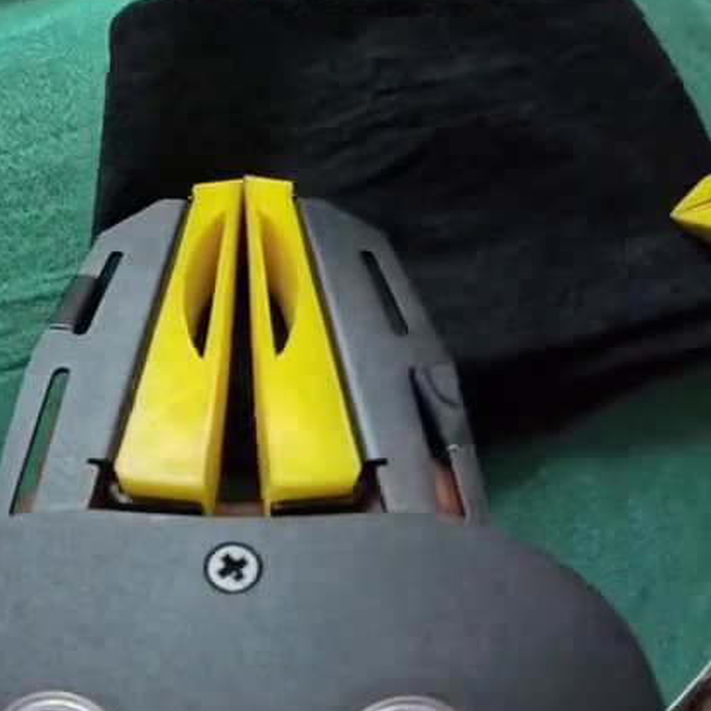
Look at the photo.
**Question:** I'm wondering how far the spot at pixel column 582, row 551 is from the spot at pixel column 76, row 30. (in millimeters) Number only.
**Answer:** 386

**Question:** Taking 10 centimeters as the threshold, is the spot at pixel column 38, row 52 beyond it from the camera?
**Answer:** yes

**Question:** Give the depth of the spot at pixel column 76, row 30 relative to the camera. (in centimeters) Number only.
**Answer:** 19.6

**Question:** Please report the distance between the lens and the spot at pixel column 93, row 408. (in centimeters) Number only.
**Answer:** 7.3

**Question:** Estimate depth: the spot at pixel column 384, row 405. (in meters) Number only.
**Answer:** 0.085

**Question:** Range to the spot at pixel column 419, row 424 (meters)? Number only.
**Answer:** 0.084

